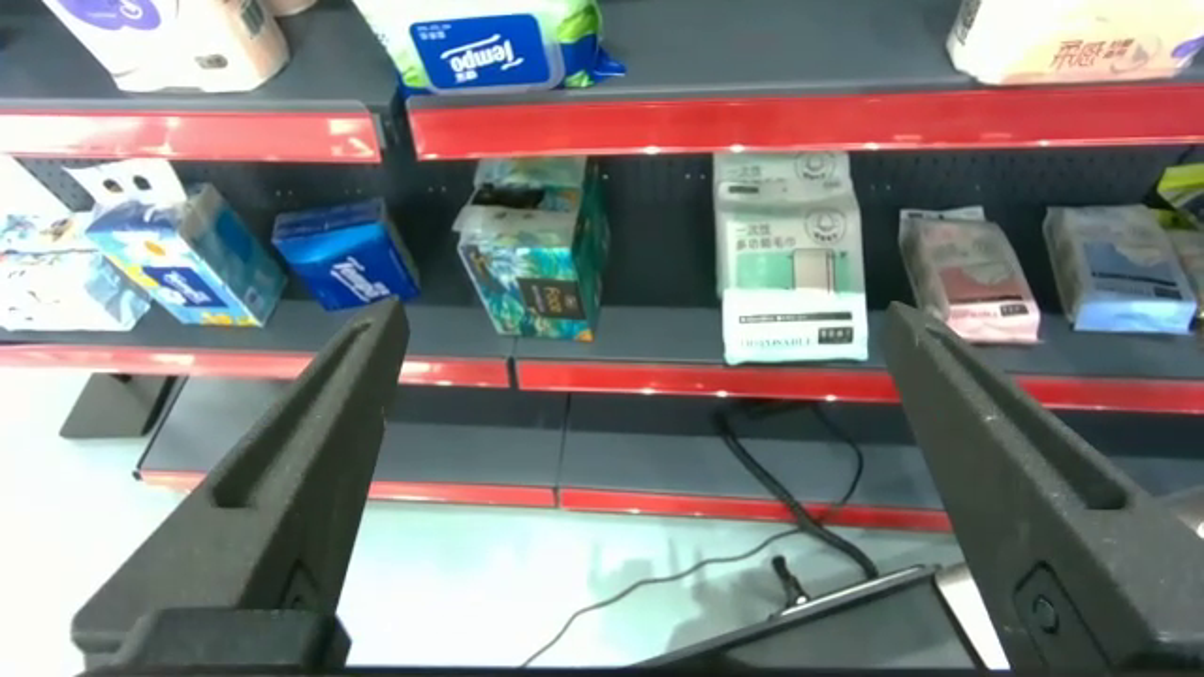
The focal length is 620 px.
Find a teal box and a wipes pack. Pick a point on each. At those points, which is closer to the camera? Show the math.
Teal box: at (533, 251), depth ≈ 66.3 cm
Wipes pack: at (787, 215), depth ≈ 77.6 cm
Depths: 66.3 < 77.6
Closer: teal box
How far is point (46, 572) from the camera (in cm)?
117.4
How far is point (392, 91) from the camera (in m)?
0.486
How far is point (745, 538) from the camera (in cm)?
116.2
